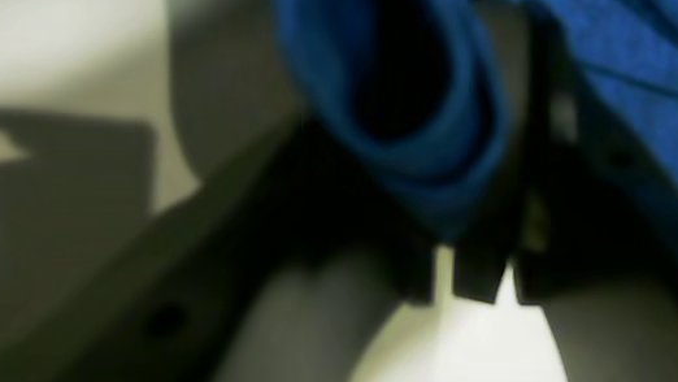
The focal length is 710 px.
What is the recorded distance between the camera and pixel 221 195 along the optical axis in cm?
8.3

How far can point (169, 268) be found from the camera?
7.4 centimetres

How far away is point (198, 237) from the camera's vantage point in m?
0.077

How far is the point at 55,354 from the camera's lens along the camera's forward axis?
6.6 cm

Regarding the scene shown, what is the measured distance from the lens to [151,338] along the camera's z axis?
0.217 feet

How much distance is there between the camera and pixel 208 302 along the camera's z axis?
70 mm
